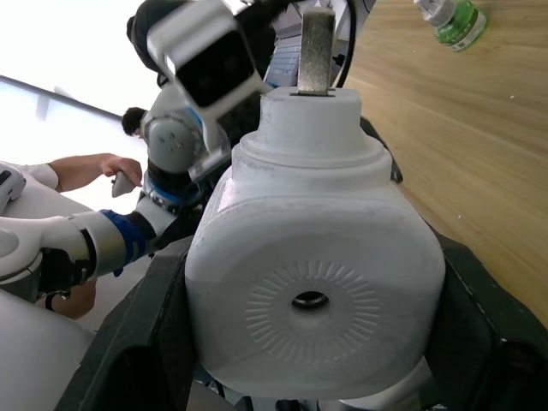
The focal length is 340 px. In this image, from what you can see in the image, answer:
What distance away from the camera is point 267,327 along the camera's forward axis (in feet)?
0.251

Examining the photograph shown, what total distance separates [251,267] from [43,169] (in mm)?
926

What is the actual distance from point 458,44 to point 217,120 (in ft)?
1.060

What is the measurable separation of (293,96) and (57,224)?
0.974 ft

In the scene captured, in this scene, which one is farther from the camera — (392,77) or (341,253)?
(392,77)

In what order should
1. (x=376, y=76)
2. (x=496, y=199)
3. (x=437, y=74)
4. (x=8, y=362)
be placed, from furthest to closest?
(x=376, y=76)
(x=437, y=74)
(x=496, y=199)
(x=8, y=362)

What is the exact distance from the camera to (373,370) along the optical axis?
3.22 inches

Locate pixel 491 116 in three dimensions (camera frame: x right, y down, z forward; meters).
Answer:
(0.205, -0.083, 0.311)

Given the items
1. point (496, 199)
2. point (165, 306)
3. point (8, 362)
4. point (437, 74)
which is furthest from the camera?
point (437, 74)

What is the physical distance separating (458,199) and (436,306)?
28.3 cm

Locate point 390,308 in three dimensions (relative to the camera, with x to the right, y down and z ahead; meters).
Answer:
(0.026, 0.023, 0.073)

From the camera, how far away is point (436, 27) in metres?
0.372

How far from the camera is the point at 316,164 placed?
2.66 inches

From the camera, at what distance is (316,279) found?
71 mm

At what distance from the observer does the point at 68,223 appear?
29.8cm

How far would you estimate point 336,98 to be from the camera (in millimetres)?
69

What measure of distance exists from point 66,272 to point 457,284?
311mm

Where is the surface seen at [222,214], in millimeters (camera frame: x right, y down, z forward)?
(-10, 2, 67)

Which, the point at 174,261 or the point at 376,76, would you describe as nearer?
the point at 174,261

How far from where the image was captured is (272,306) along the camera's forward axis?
2.91 inches

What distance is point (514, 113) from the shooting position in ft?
0.954

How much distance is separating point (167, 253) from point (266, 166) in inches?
1.36
